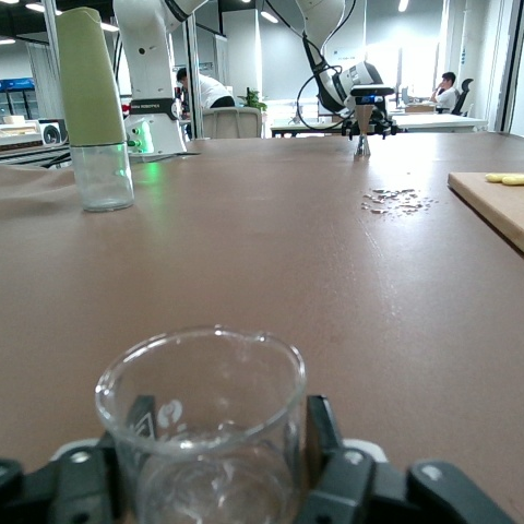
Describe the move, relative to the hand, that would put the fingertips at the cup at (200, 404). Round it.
Left by 1 cm, up by 1 cm, back by 1 cm.
